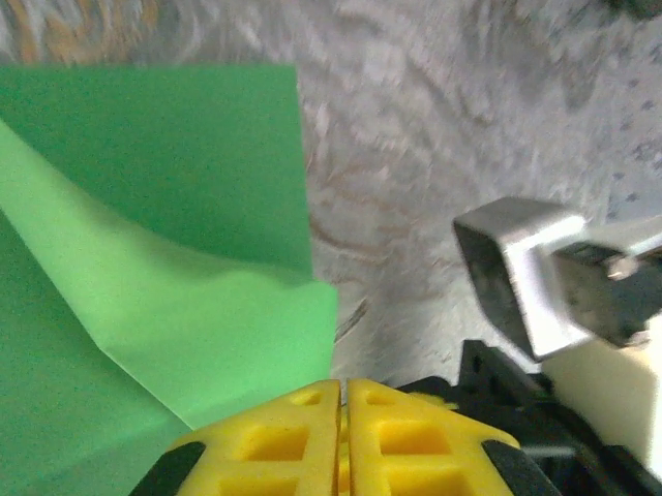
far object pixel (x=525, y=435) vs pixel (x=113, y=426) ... pixel (x=525, y=435)
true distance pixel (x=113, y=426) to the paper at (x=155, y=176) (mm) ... 58
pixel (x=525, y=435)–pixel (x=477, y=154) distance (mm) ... 136
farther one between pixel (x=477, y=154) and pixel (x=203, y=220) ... pixel (x=477, y=154)
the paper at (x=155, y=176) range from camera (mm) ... 89
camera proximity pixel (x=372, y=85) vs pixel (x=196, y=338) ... pixel (x=196, y=338)
